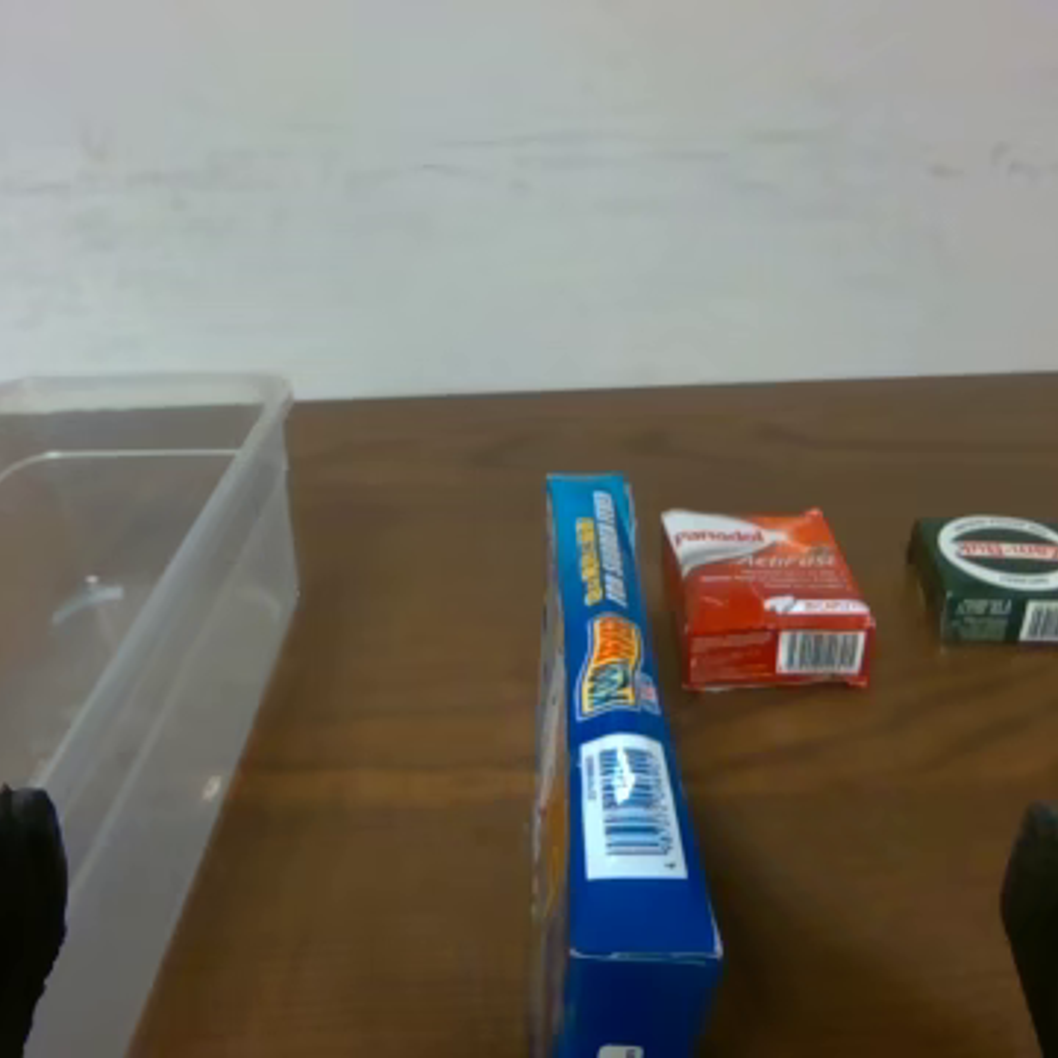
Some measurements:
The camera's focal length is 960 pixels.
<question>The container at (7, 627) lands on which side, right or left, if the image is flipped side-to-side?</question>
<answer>right</answer>
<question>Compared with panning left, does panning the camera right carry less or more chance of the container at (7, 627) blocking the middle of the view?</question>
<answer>less</answer>
